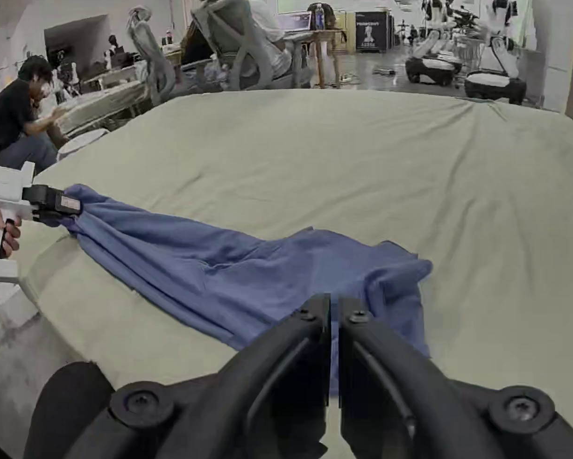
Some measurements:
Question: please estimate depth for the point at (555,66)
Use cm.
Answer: The estimated depth of the point at (555,66) from the camera is 134cm.

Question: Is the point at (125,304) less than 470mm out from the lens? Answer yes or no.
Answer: yes

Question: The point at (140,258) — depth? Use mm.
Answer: The point at (140,258) lies at roughly 332mm from the camera.

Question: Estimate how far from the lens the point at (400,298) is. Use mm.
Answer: In this image, the depth of the point at (400,298) is roughly 217mm.

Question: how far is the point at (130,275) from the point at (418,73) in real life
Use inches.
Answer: The vector from the point at (418,73) to the point at (130,275) has a length of 149in.

